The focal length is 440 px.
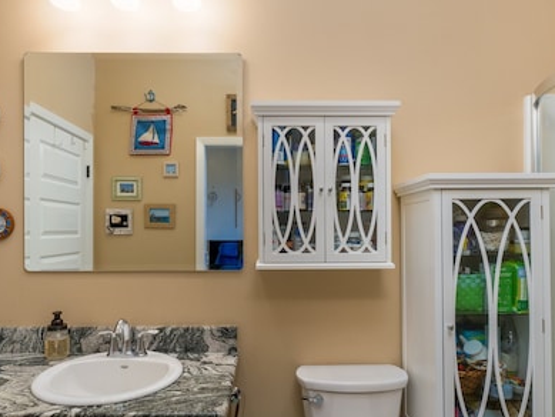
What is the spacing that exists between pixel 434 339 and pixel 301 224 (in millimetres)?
599

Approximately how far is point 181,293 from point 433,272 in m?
0.94

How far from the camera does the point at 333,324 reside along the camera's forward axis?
1.77 m

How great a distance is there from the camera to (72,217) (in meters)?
1.71

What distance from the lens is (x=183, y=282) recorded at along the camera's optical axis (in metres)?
1.74

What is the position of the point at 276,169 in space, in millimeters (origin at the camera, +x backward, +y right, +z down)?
(-1639, -9, -141)

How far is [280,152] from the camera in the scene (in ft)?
5.37

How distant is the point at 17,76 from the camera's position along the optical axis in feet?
5.71

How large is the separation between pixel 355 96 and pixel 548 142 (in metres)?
0.76

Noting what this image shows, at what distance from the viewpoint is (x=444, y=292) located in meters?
1.53

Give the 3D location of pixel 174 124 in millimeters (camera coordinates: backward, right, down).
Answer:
(-1752, -411, -329)

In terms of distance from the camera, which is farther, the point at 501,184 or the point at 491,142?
the point at 491,142

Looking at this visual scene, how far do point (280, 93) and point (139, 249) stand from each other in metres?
0.85

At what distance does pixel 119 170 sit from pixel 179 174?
0.24 metres

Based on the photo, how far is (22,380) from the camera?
1312mm

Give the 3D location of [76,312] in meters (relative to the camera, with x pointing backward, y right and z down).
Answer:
(-1.70, -0.81, 0.42)

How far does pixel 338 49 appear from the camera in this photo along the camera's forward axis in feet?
6.10

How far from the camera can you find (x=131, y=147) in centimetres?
173

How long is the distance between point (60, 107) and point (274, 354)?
1.31m
